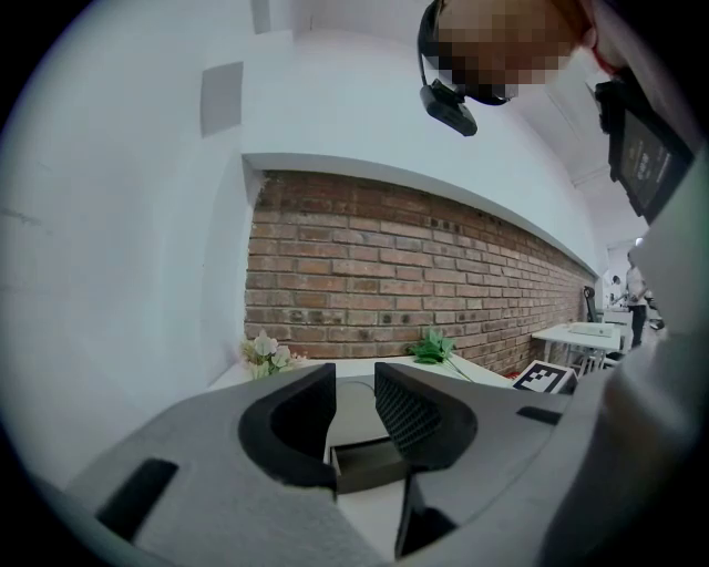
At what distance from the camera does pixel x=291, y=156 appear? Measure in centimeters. 43.9 cm or so.
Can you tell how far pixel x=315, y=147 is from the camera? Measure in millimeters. Approximately 433 mm.
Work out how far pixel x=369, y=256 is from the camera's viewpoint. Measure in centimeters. 60.5 cm, roughly.
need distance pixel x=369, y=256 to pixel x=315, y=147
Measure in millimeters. About 410 mm.
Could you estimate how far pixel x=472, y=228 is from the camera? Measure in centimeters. Depth: 71.5 cm.
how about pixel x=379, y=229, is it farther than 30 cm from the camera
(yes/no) yes
